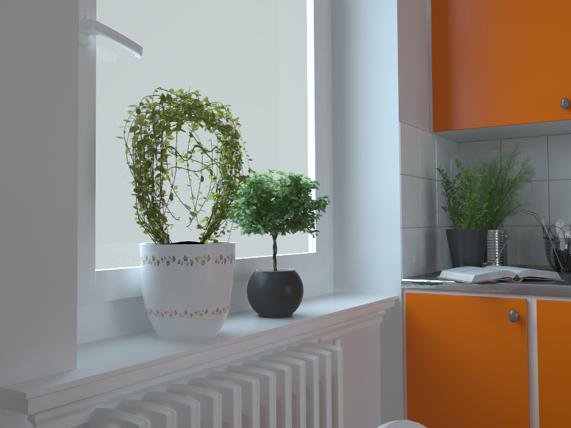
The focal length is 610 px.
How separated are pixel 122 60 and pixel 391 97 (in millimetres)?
1053

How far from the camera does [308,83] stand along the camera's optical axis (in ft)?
6.85

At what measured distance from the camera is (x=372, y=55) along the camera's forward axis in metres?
2.17

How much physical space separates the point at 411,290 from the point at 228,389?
1.02 meters

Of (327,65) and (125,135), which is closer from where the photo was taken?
(125,135)

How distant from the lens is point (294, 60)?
2.02 meters

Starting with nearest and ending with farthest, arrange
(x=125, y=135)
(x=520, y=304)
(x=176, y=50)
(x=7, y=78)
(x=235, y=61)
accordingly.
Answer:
(x=7, y=78) < (x=125, y=135) < (x=176, y=50) < (x=235, y=61) < (x=520, y=304)

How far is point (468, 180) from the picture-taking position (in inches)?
87.6

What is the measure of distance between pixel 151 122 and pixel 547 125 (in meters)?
1.57

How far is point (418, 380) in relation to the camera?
2065 mm

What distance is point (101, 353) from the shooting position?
47.1 inches

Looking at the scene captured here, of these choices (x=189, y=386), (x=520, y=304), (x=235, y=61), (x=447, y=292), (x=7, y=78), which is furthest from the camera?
(x=447, y=292)

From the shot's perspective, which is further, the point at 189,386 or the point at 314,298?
the point at 314,298

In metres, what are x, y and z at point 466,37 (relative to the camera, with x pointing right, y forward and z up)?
(0.69, 2.30, 0.68)

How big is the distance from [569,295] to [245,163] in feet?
3.43

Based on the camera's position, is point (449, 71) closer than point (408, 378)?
No

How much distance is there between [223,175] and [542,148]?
5.18 feet

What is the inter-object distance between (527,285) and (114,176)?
1.28 m

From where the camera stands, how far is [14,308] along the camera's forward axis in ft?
3.19

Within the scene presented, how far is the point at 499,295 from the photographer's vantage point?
6.34ft

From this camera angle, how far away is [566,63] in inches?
82.9

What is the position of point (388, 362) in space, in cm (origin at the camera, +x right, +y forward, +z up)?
(36, 213, -52)

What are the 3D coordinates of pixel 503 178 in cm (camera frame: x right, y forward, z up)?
(85, 234, 14)
